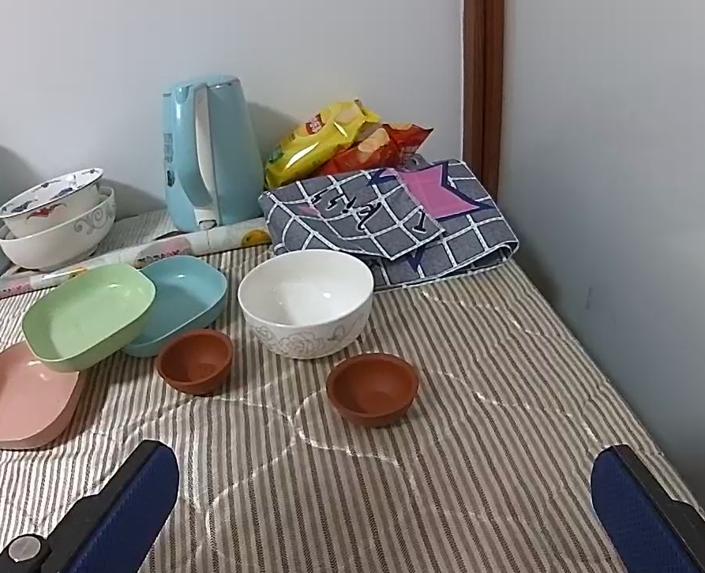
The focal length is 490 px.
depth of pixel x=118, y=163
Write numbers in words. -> seventy-one centimetres
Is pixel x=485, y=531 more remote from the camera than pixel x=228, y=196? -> nope
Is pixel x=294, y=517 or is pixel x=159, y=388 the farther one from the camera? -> pixel x=159, y=388
